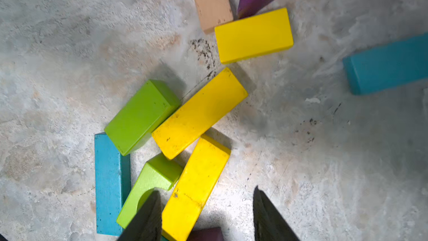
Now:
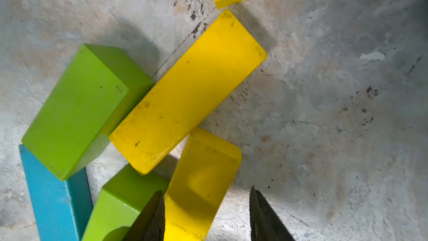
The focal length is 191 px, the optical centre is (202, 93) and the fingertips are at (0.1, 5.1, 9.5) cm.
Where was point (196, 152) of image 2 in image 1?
[202, 149]
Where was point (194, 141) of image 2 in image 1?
[202, 142]
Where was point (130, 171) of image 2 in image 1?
[161, 156]
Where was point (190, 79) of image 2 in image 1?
[203, 103]
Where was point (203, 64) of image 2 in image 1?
[211, 95]
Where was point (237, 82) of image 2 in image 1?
[230, 108]
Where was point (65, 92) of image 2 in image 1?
[134, 104]
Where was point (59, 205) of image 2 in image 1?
[113, 175]
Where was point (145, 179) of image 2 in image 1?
[170, 163]
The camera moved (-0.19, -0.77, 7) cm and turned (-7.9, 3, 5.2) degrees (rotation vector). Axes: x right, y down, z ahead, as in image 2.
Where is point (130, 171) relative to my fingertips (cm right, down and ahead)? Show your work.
In image 1: (161, 156)
Lens distortion: small
Corrected for the turn = (161, 156) rotated by (7.9, -3, -5.2) degrees = (157, 132)
Shift in y = 132 − 171 = -39 px
Pixels from centre = 132 − 93 = 39 px
Depth = (focal length × move down − pixels from centre × move ahead) ÷ shift = (191 × (-0.77) − 39 × 7) ÷ (-39) = (-147.07 − 273) ÷ (-39) = -420.07 ÷ (-39) = 10.8 cm
Right of the camera ≈ -4.1 cm
Down from the camera ≈ 4.2 cm
From the fingertips = (right, down, depth) − fingertips = (-4.1, 4.2, 10.8) − (0.1, 5.1, 9.5) = (-4.2, -0.9, 1.3) cm
Is that point where the fingertips would close? no
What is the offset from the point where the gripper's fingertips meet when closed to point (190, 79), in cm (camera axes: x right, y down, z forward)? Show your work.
In image 1: (203, 103)
Lens distortion: small
Corrected for the turn = (203, 103) rotated by (7.9, -3, -5.2) degrees = (193, 77)
Shift in x = 193 − 190 = 3 px, too small to triangulate
Depth ≈ 9.5 cm
Right of the camera = (x − centre x) × depth ÷ focal length = (190 − 202) × 9.5 ÷ 191 = -0.6 cm
Down from the camera = (y − centre y) × depth ÷ focal length = (79 − 93) × 9.5 ÷ 191 = -0.7 cm
From the fingertips = (right, down, depth) − fingertips = (-0.6, -0.7, 9.5) − (0.1, 5.1, 9.5) = (-0.7, -5.8, 0.0) cm
Is that point where the fingertips would close? no
